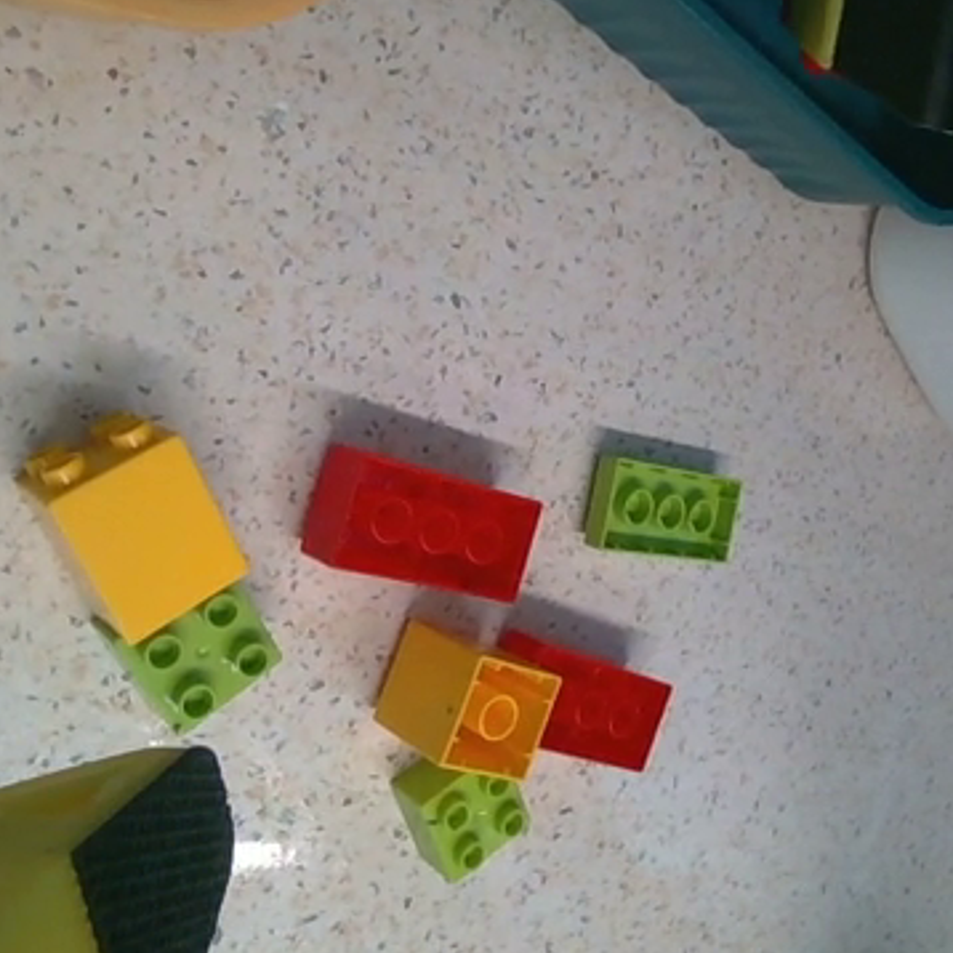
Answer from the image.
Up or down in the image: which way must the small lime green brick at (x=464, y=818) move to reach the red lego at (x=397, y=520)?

up

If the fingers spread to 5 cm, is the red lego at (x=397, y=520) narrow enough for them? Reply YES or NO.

YES.

